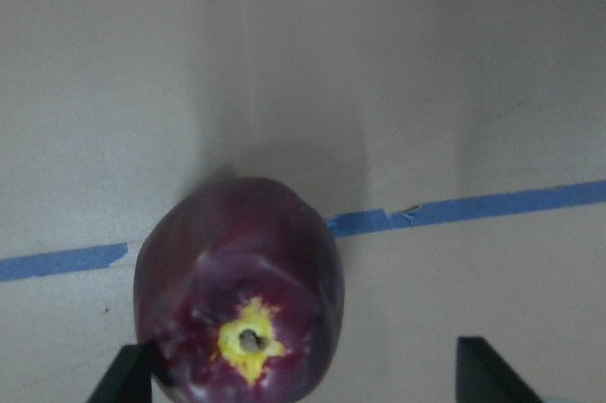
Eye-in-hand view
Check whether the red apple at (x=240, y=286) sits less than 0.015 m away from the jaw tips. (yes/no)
no
